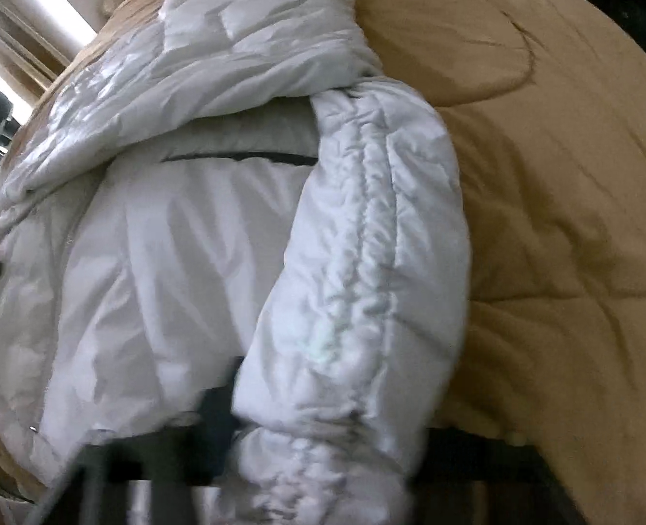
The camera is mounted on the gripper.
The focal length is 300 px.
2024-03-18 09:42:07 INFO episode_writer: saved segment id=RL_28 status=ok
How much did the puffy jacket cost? I can't tell what it cost from the photo.
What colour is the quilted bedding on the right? It is a golden tan-brown.
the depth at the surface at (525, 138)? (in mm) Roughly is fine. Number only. 130
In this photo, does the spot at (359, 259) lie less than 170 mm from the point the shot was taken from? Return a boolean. True
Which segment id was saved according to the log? RL_28
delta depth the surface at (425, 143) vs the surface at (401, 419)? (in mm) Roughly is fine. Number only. 37
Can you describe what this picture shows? A pale padded garment lies on a tan quilted cover, with dark gripper parts visible along the bottom edge.
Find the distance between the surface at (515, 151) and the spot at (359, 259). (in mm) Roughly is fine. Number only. 125
